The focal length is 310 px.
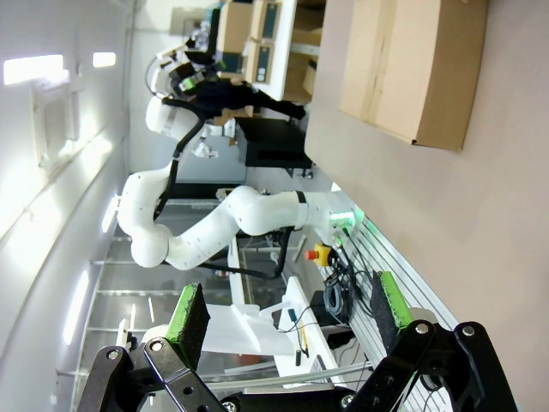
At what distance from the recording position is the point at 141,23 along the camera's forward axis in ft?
15.045

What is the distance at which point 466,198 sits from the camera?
0.417 metres

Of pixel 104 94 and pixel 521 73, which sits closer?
pixel 521 73

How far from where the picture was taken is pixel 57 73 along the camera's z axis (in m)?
2.352

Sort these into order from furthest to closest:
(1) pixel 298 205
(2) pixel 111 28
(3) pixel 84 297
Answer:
(2) pixel 111 28, (3) pixel 84 297, (1) pixel 298 205

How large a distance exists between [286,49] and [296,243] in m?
2.374

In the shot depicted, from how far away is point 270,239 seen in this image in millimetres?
4095

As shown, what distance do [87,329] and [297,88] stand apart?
3.185 meters

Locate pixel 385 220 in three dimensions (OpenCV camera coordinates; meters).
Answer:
(0.232, 0.017, 0.629)

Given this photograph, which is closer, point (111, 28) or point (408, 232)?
point (408, 232)

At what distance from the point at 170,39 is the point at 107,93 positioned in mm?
1637

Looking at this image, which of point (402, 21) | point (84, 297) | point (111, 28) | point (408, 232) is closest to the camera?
point (402, 21)

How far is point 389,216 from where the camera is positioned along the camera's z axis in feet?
2.024

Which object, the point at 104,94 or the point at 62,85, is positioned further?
the point at 104,94

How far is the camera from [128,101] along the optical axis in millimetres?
5066

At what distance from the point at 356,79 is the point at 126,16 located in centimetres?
580.5

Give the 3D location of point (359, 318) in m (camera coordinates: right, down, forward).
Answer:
(0.273, 0.342, 0.942)

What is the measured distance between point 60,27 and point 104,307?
315.0cm

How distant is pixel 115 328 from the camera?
298.4 cm

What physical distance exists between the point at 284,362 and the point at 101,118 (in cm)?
417.8

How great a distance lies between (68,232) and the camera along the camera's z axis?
9.450ft

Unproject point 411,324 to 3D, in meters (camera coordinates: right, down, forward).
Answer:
(0.047, 0.039, 0.097)

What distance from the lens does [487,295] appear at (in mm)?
367
